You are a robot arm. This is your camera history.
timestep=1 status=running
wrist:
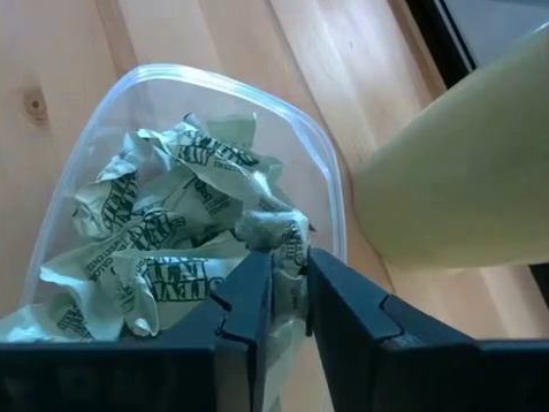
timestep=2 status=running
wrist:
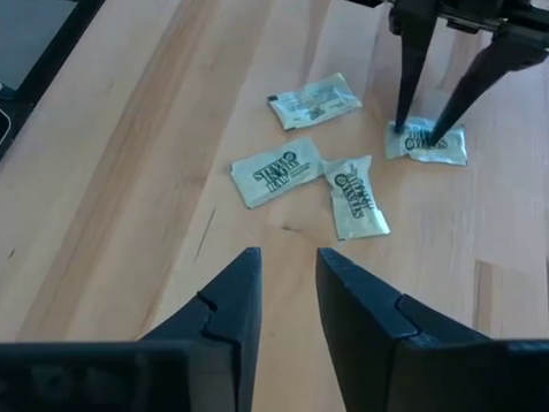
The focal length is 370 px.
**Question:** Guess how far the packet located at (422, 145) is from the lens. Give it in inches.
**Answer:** 10.4 inches

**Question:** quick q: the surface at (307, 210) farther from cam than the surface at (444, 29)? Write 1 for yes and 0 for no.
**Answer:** 0

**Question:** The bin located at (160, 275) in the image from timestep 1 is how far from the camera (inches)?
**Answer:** 4.0 inches

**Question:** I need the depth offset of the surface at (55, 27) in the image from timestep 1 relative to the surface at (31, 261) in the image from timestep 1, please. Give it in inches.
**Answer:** 1.6 inches

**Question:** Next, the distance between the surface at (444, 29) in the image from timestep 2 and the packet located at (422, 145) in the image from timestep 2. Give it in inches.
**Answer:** 4.8 inches

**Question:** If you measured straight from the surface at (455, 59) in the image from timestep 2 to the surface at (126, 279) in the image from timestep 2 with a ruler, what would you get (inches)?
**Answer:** 11.6 inches

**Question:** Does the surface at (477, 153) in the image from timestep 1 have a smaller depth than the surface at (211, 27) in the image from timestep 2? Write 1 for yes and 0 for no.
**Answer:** 1

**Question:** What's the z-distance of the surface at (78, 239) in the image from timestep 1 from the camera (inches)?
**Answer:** 4.4 inches

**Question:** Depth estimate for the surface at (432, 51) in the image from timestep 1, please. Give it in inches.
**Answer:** 11.6 inches

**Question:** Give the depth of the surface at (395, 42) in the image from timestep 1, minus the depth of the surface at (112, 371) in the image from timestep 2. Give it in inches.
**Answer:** 9.7 inches

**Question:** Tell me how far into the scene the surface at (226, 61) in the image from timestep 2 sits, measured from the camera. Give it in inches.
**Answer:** 11.4 inches

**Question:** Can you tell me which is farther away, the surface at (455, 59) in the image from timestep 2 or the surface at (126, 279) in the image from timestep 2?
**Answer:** The surface at (455, 59) in the image from timestep 2

